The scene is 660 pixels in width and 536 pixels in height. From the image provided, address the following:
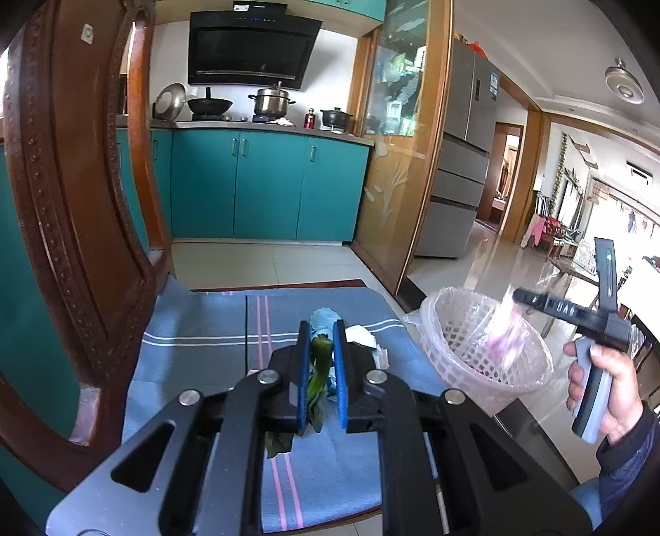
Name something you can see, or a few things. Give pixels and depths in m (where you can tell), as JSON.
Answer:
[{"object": "fridge", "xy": [462, 164], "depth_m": 1.594}, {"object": "white mesh trash basket", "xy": [482, 352]}, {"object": "glass partition", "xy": [396, 144]}]

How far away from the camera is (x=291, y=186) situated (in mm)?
1546

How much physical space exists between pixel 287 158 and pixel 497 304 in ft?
4.513

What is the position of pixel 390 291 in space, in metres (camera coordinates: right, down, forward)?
(0.397, 0.146, 1.393)

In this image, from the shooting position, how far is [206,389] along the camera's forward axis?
0.265 meters

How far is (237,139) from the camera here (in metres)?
1.310

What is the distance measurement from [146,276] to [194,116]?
1.562 meters

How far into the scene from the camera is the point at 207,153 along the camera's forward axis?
4.249 feet

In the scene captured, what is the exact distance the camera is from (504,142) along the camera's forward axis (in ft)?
11.420

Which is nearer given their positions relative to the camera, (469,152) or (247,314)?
(247,314)

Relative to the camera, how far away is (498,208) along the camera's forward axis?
4.074m

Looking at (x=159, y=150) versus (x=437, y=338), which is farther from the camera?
(x=159, y=150)

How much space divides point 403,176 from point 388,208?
0.719ft

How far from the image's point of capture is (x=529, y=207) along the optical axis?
2.969 meters

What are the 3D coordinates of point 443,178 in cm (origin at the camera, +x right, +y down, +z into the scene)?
(90.1, -63.4, 161.0)

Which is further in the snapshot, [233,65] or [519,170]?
[519,170]

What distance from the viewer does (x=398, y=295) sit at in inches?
53.18

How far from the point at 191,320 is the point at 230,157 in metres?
1.268
